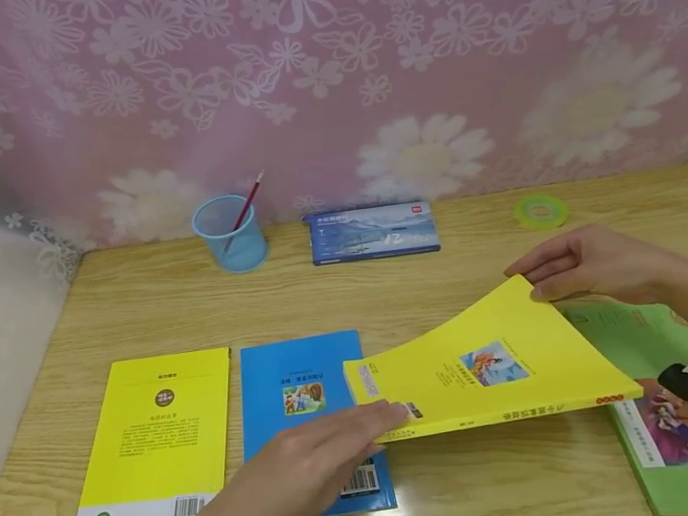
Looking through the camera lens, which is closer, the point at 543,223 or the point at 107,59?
the point at 107,59

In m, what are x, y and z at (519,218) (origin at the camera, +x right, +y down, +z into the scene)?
(0.252, -0.063, 0.684)

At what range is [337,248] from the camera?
2.211 ft

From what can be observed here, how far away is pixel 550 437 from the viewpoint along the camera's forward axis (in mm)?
491

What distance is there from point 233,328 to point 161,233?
240 mm

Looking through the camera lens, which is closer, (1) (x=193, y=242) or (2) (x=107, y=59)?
(2) (x=107, y=59)

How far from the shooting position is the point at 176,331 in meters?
0.62

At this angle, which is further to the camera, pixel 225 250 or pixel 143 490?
pixel 225 250

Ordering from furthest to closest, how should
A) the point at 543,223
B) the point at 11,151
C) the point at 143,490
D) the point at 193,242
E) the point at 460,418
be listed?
the point at 193,242 > the point at 543,223 > the point at 11,151 > the point at 143,490 > the point at 460,418

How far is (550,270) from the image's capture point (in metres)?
0.51

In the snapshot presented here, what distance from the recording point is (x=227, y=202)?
0.68 metres

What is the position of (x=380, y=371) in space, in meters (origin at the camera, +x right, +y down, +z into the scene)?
(0.040, 0.141, 0.518)

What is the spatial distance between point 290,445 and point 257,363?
0.23 metres

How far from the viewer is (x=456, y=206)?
721 mm

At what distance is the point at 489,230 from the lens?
0.68m

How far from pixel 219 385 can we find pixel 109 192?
0.35 meters

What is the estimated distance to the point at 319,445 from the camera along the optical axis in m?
0.35

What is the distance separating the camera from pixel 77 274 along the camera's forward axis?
734mm

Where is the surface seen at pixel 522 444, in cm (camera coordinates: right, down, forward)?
(18.2, 21.4, 48.8)

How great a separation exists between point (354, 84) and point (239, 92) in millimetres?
132

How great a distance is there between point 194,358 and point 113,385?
11.1 centimetres

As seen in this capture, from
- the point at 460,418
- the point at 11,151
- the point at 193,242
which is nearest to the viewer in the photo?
the point at 460,418

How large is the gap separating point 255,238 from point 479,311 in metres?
0.35
